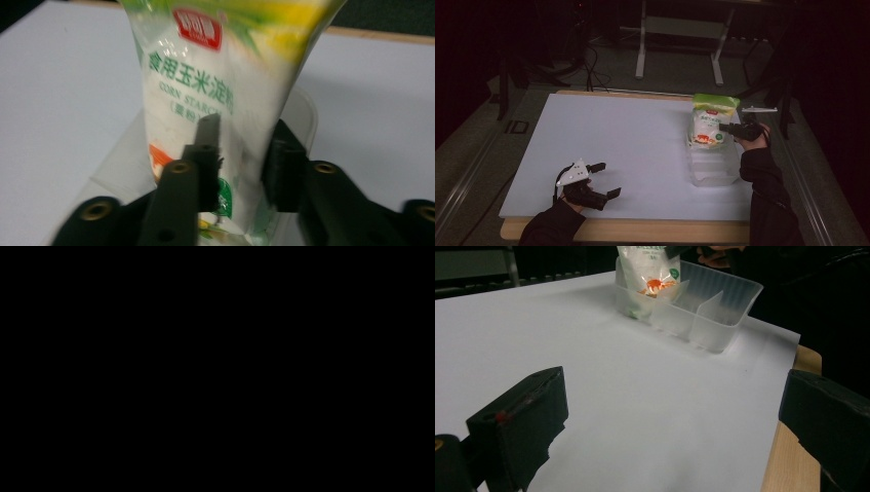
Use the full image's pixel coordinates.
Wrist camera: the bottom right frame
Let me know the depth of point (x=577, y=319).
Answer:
Looks like 37.2 centimetres.
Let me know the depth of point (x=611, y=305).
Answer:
Looks like 43.9 centimetres.
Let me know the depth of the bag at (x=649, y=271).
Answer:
Looks like 39.7 centimetres.
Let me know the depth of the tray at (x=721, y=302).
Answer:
Looks like 43.0 centimetres.
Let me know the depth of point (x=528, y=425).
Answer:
Looks like 6.5 centimetres.
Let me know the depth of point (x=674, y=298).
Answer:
Looks like 43.3 centimetres.
